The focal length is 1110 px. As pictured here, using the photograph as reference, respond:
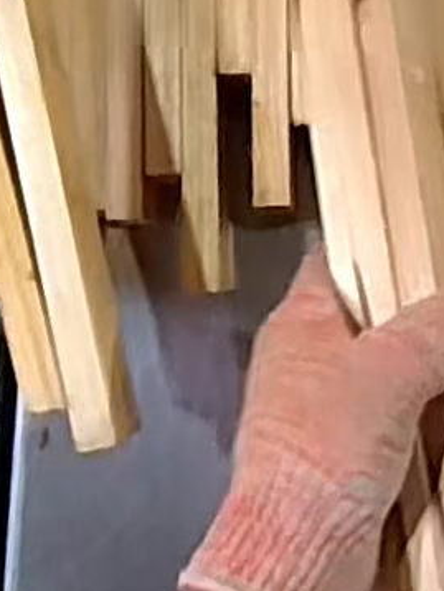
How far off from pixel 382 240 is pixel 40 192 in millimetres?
158

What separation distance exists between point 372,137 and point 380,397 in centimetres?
10.7

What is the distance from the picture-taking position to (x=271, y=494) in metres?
0.398

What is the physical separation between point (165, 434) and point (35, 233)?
0.173m

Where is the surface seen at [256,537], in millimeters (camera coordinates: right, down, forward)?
(12, 81, 395)

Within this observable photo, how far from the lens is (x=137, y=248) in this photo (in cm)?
61.7

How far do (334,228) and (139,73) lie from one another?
0.538ft

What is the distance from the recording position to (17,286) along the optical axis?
49.7cm

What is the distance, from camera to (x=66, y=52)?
1.833 ft

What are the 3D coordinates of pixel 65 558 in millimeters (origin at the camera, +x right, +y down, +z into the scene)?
(-83, 138, 625)

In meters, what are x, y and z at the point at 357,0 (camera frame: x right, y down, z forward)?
(0.055, -0.120, 0.443)

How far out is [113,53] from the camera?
0.559 meters

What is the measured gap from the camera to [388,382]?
1.274ft

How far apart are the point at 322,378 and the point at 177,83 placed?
21.5 centimetres

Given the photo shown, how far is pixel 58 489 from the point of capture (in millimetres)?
622

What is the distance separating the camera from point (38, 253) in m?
0.495

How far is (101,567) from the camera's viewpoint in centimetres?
62.6
